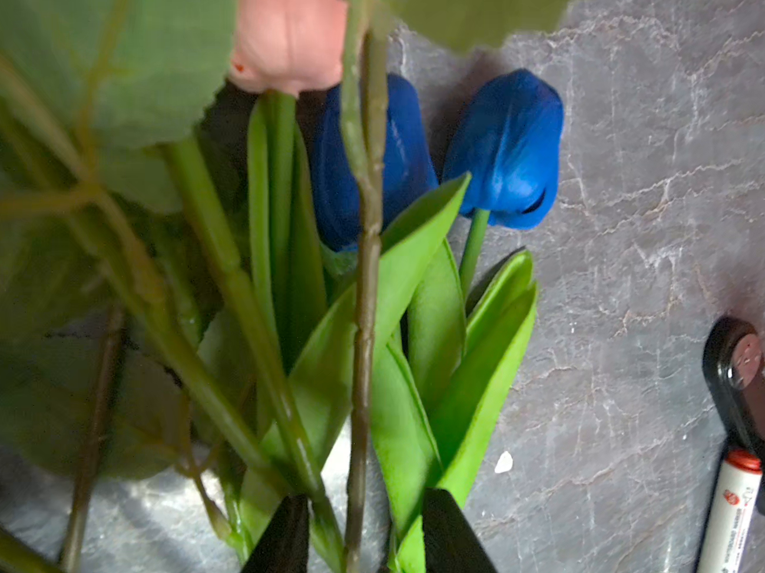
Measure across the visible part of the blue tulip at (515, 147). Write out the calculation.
True size: about 3.0 cm
Endpoints: (453, 137), (558, 155)
Size in the image = sqrt((558 - 453)^2 + (155 - 137)^2) = 107 px
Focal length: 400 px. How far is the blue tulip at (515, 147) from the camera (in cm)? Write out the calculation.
Depth = focal length * true size / size in the image = 400 * 3.0 / 107 = 11.2 cm
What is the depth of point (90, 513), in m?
0.103
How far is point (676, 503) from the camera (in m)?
0.220
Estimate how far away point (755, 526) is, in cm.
26.4
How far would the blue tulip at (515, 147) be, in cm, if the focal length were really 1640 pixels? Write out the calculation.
Depth = focal length * true size / size in the image = 1640 * 3.0 / 107 = 46.0 cm
